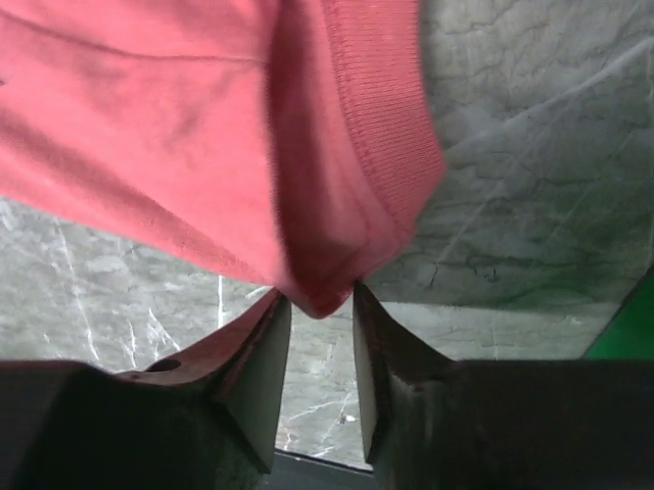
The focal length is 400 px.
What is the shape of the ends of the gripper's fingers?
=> The ends of the gripper's fingers taper to narrow tips.
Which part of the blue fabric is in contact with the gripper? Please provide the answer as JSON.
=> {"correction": "The fabric is not blue; it is red or coral pink.", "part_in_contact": "its lower pointed corner"}
Find the depth of the spot at (286, 46). Use cm.
=> Looks like 9.5 centimeters.
Which is farther out, the shirt at (153, 133) or the spot at (6, 226)?
=> My answer is the spot at (6, 226).
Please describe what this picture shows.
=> The picture shows a dark two-fingered gripper at a corner of a reddish-pink piece of fabric, above a scuffed grey surface with a green object at the right edge.
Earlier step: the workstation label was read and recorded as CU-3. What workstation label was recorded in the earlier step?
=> The label was CU-3.
